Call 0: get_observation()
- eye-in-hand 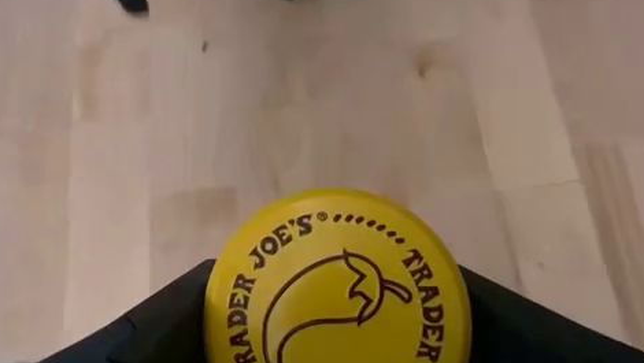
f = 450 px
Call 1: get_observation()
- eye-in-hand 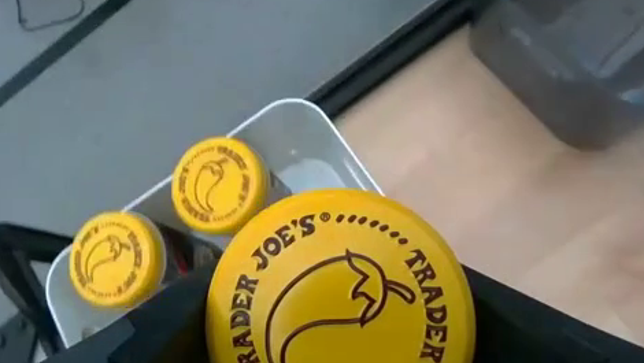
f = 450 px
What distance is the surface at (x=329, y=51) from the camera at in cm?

129.9 centimeters

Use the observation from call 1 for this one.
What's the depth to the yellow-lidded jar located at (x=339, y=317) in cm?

7.4 centimeters

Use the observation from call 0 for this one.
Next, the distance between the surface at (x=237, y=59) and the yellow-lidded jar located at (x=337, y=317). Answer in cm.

22.3 centimeters

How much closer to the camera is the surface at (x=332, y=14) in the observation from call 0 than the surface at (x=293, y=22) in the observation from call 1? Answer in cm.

106.4 centimeters

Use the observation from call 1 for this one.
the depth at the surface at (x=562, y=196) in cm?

29.6 centimeters

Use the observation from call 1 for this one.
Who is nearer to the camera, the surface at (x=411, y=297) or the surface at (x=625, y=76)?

the surface at (x=411, y=297)

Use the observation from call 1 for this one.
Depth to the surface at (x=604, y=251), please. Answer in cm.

28.4 centimeters

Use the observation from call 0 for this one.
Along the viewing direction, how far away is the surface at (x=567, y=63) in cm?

27.3 centimeters

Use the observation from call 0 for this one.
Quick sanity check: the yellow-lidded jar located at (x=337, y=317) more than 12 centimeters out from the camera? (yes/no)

no

